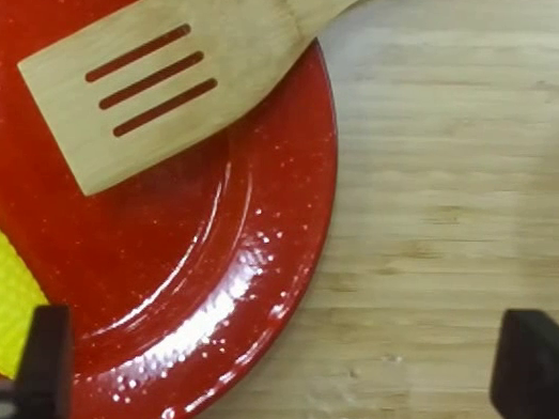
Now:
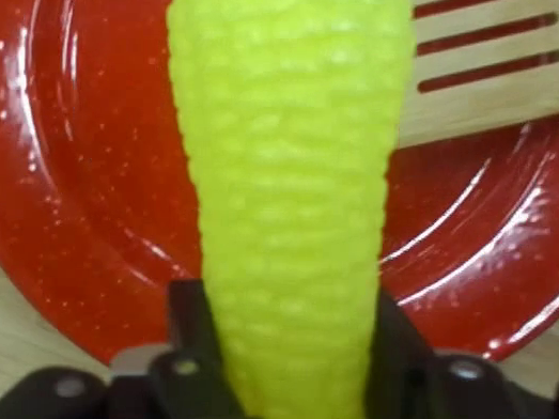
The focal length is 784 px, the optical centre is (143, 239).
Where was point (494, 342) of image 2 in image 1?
[269, 322]
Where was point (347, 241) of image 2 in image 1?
moved
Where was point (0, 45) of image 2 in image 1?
out of view
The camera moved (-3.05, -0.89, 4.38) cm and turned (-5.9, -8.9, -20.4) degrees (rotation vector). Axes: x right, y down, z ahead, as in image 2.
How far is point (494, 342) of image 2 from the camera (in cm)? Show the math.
Match in image 1: (269, 322)
Lens distortion: small
Without the rotation = (269, 322) rotated by (5.9, 8.9, 20.4) degrees = (370, 306)
Disparity in x = 370 − 494 = -124 px
Pixels from centre = 370 − 143 = 227 px
Depth = (focal length × move right − pixels from centre × move ahead) ÷ disparity = (784 × (-3.05) − 227 × 4.38) ÷ (-124) = (-2391.2 − 994.26) ÷ (-124) = -3385.46 ÷ (-124) = 27.3 cm
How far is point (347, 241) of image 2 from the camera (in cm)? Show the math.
Match in image 1: it moved, so can't triangulate
Estimated depth ≈ 14.3 cm
